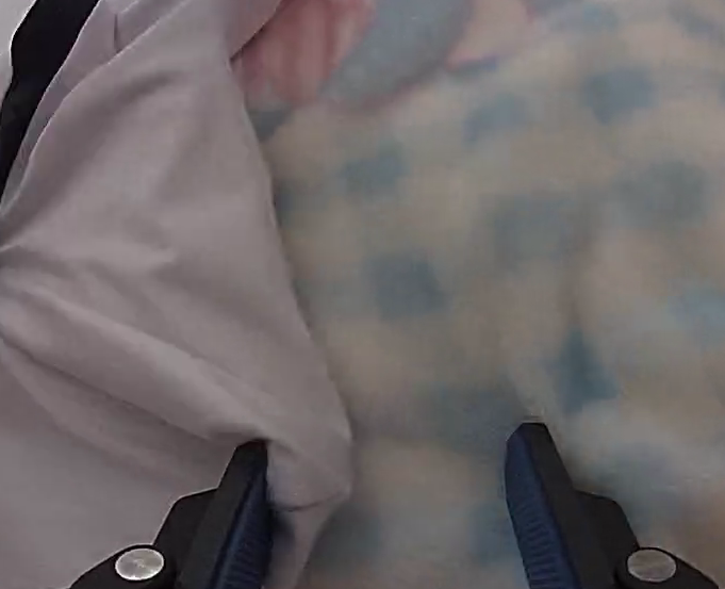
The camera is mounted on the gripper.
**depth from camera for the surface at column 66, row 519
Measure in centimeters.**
12.0 cm or so.

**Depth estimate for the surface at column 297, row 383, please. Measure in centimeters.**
Close to 11.7 cm.

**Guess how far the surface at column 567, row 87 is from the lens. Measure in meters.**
0.132 m.

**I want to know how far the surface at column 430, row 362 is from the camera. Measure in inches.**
I'd say 4.5 in.

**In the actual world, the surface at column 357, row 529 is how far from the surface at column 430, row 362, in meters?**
The distance is about 0.032 m.

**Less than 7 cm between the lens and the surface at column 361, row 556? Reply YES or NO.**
NO

